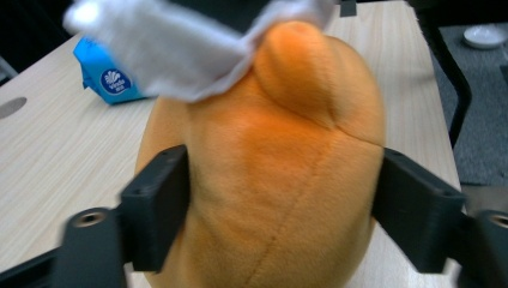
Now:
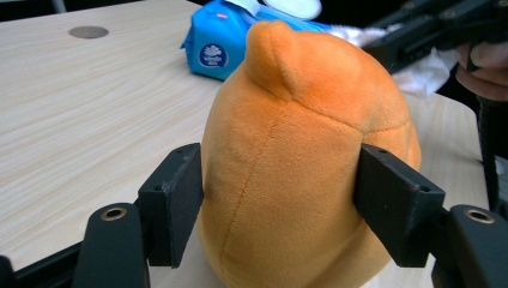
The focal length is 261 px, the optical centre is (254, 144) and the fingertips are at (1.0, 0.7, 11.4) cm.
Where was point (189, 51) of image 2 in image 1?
[94, 86]
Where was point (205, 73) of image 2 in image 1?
[121, 100]
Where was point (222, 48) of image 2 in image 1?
[117, 70]
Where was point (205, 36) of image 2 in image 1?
[97, 66]
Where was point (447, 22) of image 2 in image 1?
out of view
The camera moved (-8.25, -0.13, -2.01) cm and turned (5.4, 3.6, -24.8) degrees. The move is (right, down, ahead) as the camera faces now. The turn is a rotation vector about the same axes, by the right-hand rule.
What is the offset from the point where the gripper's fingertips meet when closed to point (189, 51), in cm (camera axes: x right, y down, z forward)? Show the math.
In image 1: (94, 86)
Lens distortion: small
Corrected for the turn = (94, 86) rotated by (-5.4, -3.6, 24.8) degrees = (111, 44)
Disparity in x = 111 - 189 = -78 px
Pixels from centre = 111 - 254 = -143 px
Depth = (focal length · move right - pixels from centre · move ahead) / disparity = (261 · (-8.25) - (-143) · (-2.01)) / (-78) = (-2153.25 - 287.43) / (-78) = -2440.68 / (-78) = 31.3 cm
Right of the camera = (x - centre x) · depth / focal length = (189 - 254) · 31.3 / 261 = -7.8 cm
Down from the camera = (y - centre y) · depth / focal length = (51 - 144) · 31.3 / 261 = -11.2 cm
Offset = (right, down, depth) - fingertips = (-7.8, -11.2, 31.3) - (1.0, 0.7, 11.4) = (-8.8, -11.9, 19.9) cm
Would closing now pinch that exact spot? no
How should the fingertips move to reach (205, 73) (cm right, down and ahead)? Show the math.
In image 1: (121, 100)
Lens distortion: small
Corrected for the turn = (121, 100) rotated by (-5.4, -3.6, 24.8) degrees = (130, 68)
Disparity in x = 130 - 205 = -75 px
Pixels from centre = 130 - 254 = -124 px
Depth = (focal length · move right - pixels from centre · move ahead) / disparity = (261 · (-8.25) - (-124) · (-2.01)) / (-75) = (-2153.25 - 249.24) / (-75) = -2402.49 / (-75) = 32.0 cm
Right of the camera = (x - centre x) · depth / focal length = (205 - 254) · 32.0 / 261 = -6.0 cm
Down from the camera = (y - centre y) · depth / focal length = (73 - 144) · 32.0 / 261 = -8.7 cm
Offset = (right, down, depth) - fingertips = (-6.0, -8.7, 32.0) - (1.0, 0.7, 11.4) = (-7.0, -9.4, 20.6) cm
Would closing now pinch that exact spot? no
